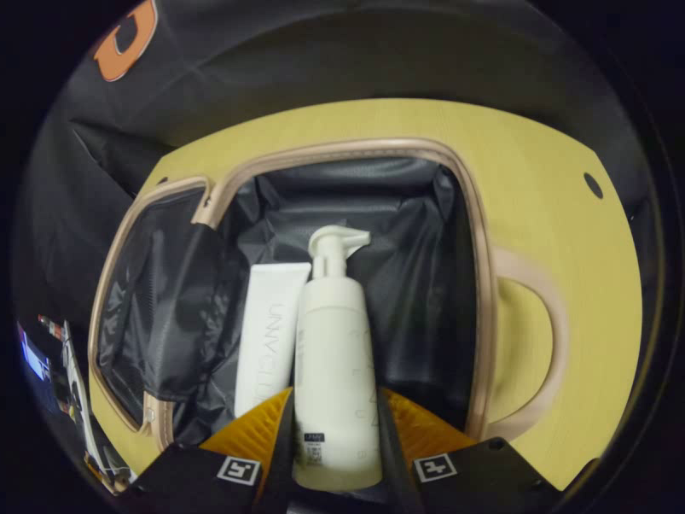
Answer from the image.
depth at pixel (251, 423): 3.5 inches
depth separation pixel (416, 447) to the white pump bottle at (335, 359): 2.0 inches
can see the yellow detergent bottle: N
